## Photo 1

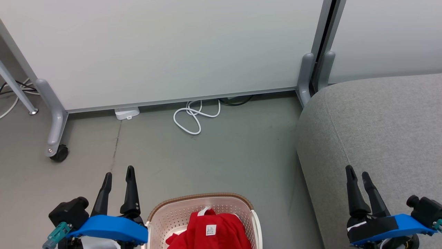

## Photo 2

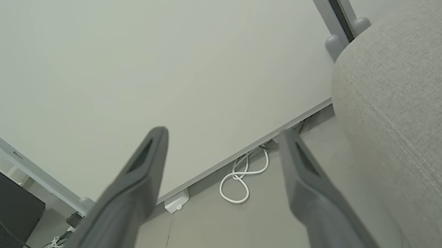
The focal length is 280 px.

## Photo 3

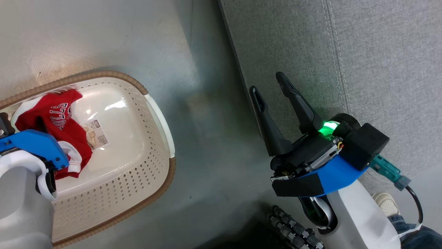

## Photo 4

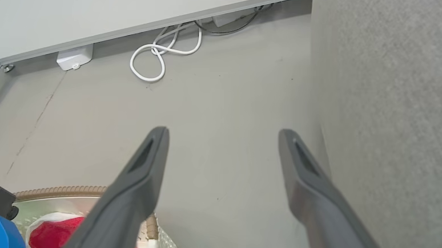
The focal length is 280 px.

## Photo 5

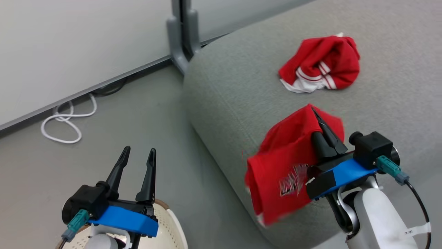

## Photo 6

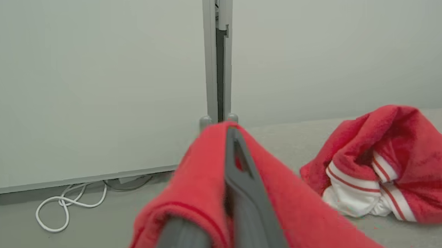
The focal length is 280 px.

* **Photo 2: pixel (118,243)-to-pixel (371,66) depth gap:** 27.2 cm
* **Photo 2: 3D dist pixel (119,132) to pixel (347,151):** 64.7 cm
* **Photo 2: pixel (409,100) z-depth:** 26.2 cm
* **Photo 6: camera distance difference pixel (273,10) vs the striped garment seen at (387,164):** 42.0 cm
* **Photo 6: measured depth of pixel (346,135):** 31.8 cm
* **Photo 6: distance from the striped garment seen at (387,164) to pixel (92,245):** 71.9 cm
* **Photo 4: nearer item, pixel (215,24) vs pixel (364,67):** pixel (364,67)
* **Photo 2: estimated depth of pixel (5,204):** 184.7 cm
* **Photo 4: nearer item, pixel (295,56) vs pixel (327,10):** pixel (327,10)
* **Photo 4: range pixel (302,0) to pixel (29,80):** 79.7 cm
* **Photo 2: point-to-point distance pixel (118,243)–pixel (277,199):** 73.0 cm
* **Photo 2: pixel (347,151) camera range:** 71.9 cm
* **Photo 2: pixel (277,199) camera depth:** 75.3 cm
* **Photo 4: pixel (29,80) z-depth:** 81.6 cm
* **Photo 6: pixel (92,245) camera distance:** 71.9 cm
